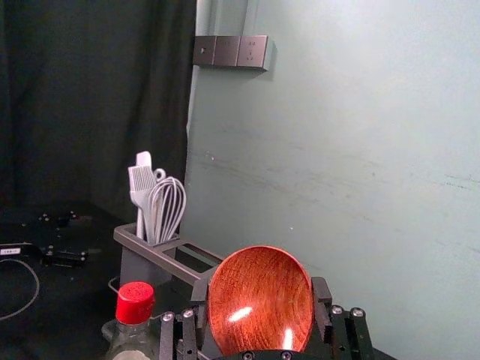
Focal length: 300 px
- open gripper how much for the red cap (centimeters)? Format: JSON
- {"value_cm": 2.9}
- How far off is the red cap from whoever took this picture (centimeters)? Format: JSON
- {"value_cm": 23.5}
